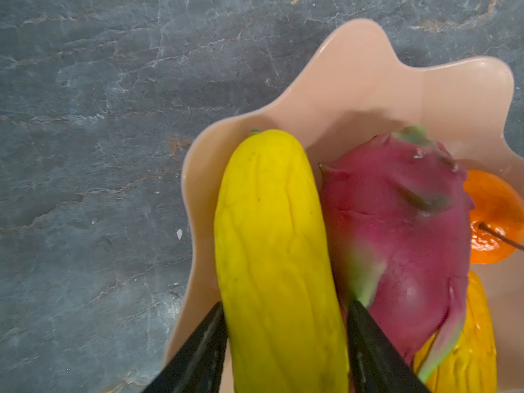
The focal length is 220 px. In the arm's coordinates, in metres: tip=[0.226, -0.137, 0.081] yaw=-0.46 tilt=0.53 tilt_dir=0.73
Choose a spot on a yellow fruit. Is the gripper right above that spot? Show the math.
Yellow fruit: pixel (274, 276)
Where the gripper would land: (284, 317)
Offset right in the image ≈ -0.007 m
Offset up in the image ≈ 0.023 m
Image right, in the arm's axes = (cos(yaw), sin(yaw)) = (cos(-0.46), sin(-0.46)) = (0.896, -0.444)
Image up, in the arm's axes = (-sin(yaw), cos(yaw)) = (0.444, 0.896)
Move = offset right × image right + offset up × image up = -0.007 × (0.896, -0.444) + 0.023 × (0.444, 0.896) = (0.004, 0.024) m
New position = tip + move = (0.226, -0.137) + (0.004, 0.024) = (0.230, -0.113) m
Distance to move = √(0.004² + 0.024²) = 0.024 m
Lined up (within 0.02 m)? 0.024 ≥ 0.02, so no
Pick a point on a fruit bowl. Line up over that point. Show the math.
Fruit bowl: pixel (355, 96)
Where the gripper would land: (284, 317)
Offset right in the image ≈ 0.051 m
Offset up in the image ≈ 0.106 m
Image right, in the arm's axes = (cos(yaw), sin(yaw)) = (cos(-0.46), sin(-0.46)) = (0.896, -0.444)
Image up, in the arm's axes = (-sin(yaw), cos(yaw)) = (0.444, 0.896)
Move = offset right × image right + offset up × image up = 0.051 × (0.896, -0.444) + 0.106 × (0.444, 0.896) = (0.093, 0.072) m
New position = tip + move = (0.226, -0.137) + (0.093, 0.072) = (0.319, -0.065) m
Distance to move = √(0.093² + 0.072²) = 0.118 m
Already lined up (within 0.02 m)? 0.118 ≥ 0.02, so no
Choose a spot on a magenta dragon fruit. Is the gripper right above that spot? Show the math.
Magenta dragon fruit: pixel (397, 203)
Where the gripper would land: (284, 317)
Offset right in the image ≈ 0.047 m
Offset up in the image ≈ 0.045 m
Image right, in the arm's axes = (cos(yaw), sin(yaw)) = (cos(-0.46), sin(-0.46)) = (0.896, -0.444)
Image up, in the arm's axes = (-sin(yaw), cos(yaw)) = (0.444, 0.896)
Move = offset right × image right + offset up × image up = 0.047 × (0.896, -0.444) + 0.045 × (0.444, 0.896) = (0.062, 0.019) m
New position = tip + move = (0.226, -0.137) + (0.062, 0.019) = (0.288, -0.118) m
Distance to move = √(0.062² + 0.019²) = 0.065 m
Lined up (within 0.02 m)? 0.065 ≥ 0.02, so no
